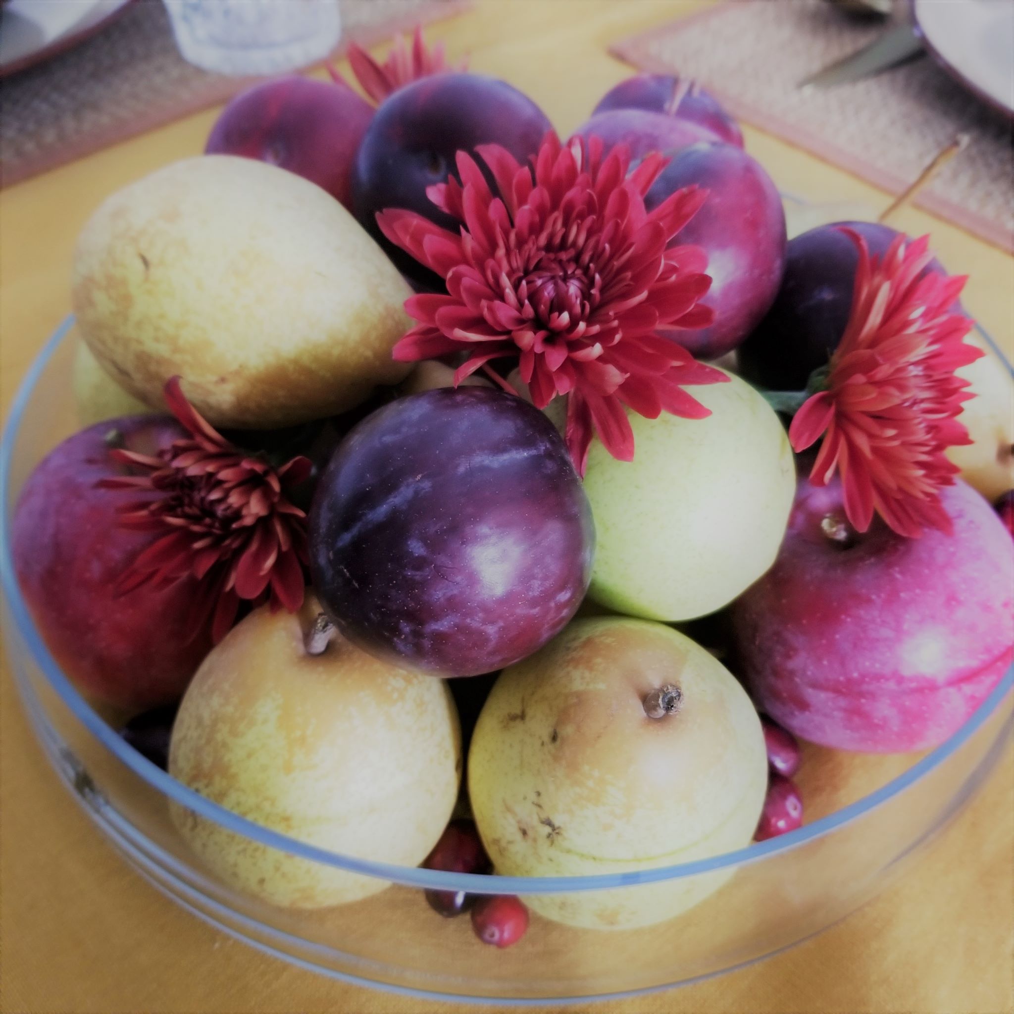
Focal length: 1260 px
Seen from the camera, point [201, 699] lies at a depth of 0.30 metres.
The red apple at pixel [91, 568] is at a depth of 0.32 metres.
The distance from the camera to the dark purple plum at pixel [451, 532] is 0.27 metres.
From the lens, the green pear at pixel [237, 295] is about 0.31 metres away.
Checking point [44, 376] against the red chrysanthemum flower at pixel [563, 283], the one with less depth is the red chrysanthemum flower at pixel [563, 283].
